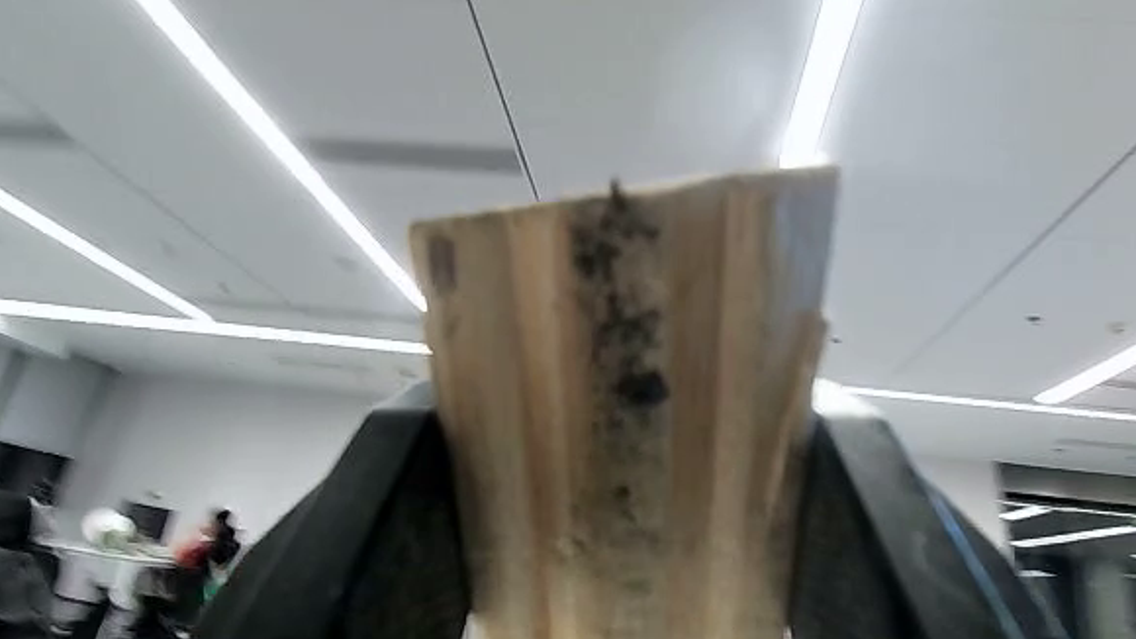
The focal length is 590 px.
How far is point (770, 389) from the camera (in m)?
0.067
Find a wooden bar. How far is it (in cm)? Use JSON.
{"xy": [623, 340], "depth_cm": 6.5}
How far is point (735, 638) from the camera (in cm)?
7.9
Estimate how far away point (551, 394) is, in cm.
6.8
